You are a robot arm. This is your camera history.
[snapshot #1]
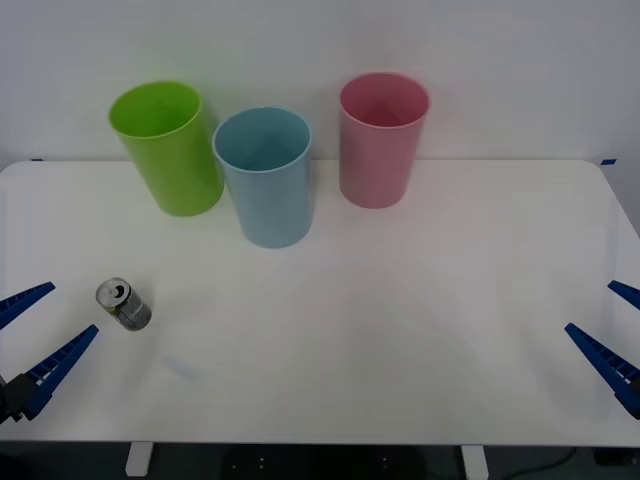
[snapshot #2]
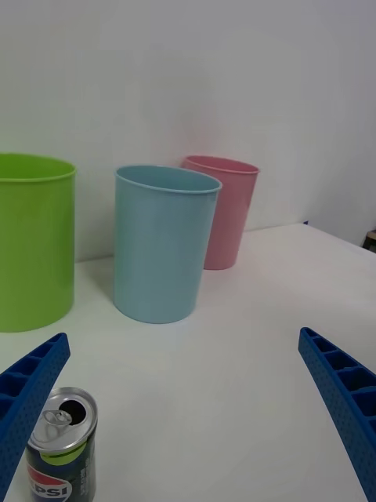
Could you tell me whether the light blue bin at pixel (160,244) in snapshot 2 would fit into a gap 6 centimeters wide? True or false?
False
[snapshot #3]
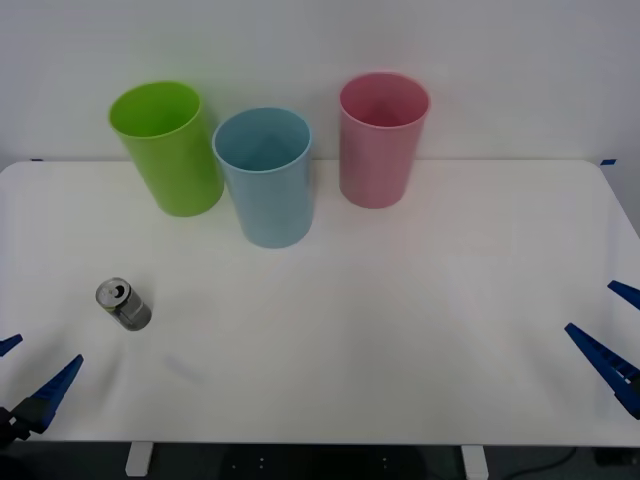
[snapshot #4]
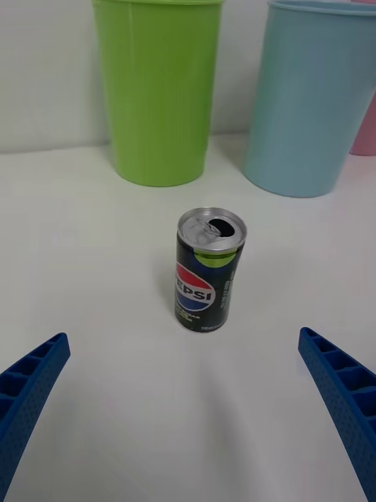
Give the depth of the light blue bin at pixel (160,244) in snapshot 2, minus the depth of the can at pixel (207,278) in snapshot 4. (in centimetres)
20.9 centimeters
